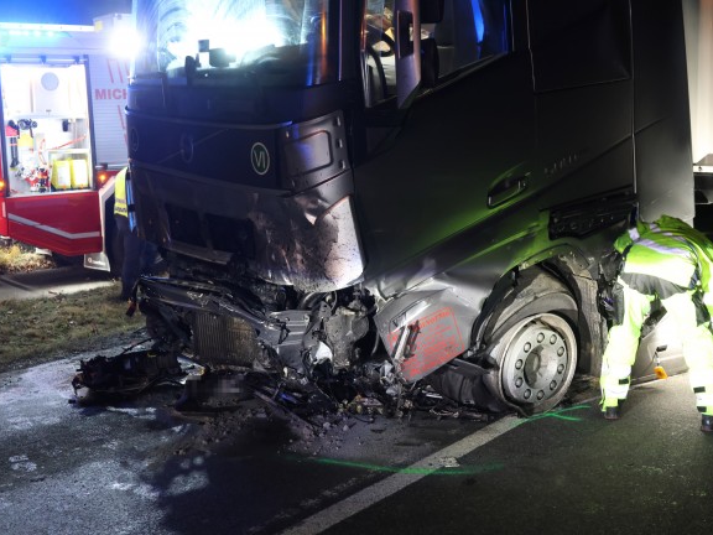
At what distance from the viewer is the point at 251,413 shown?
541cm

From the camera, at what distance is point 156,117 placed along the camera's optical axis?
5164mm

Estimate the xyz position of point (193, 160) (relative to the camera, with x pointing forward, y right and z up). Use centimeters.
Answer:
(488, -87, 57)

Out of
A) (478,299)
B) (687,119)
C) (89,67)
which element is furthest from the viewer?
(89,67)

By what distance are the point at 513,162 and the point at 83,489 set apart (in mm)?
2766

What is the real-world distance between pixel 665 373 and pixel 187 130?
10.6 feet

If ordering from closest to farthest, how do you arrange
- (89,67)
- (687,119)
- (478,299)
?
(478,299)
(687,119)
(89,67)

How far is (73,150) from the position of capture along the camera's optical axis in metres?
10.8

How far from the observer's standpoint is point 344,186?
170 inches

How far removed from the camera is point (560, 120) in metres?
5.05

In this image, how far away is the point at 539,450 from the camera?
15.7 ft

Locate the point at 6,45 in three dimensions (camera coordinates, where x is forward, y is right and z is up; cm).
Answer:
(991, -381, 242)

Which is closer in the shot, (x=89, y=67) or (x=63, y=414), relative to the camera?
(x=63, y=414)

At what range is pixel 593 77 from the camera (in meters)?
5.16

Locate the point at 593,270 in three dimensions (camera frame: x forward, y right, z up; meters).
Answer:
(5.35, 1.39, -0.02)

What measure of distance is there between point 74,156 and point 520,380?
7346mm

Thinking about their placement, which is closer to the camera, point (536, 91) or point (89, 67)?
point (536, 91)

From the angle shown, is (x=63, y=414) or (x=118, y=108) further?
(x=118, y=108)

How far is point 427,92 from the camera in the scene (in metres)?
4.47

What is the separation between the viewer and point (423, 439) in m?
5.02

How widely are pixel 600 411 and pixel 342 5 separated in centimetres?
279

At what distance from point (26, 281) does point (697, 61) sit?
26.0 feet

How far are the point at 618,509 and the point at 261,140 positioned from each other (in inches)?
93.4
